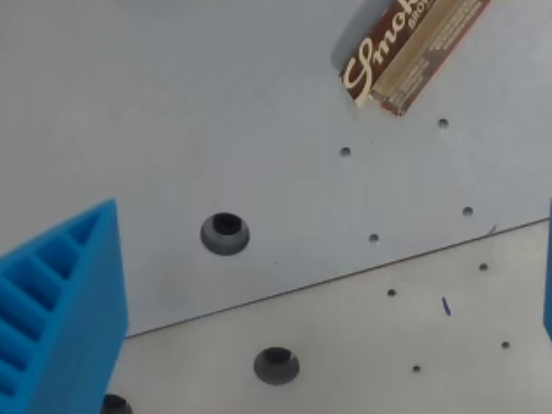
> How far off is pixel 44,164 from pixel 323,153, in centimetres? Roughly is fine.
10 cm
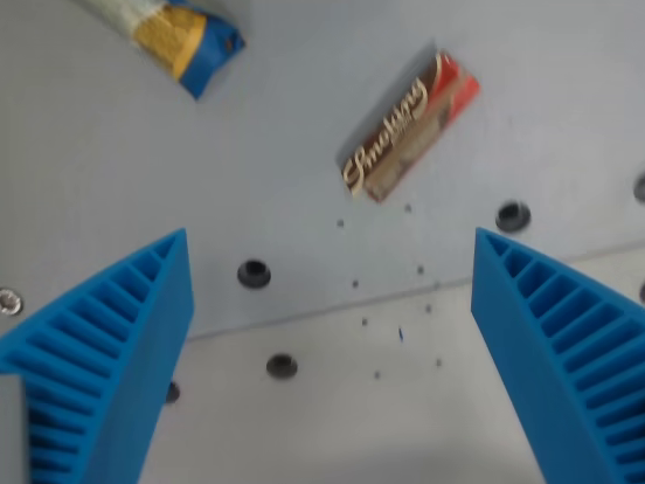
> How far off is the grey table at pixel 57,177 from the blue bag at pixel 167,28, in centimetres? Roughly is fine.
11 cm
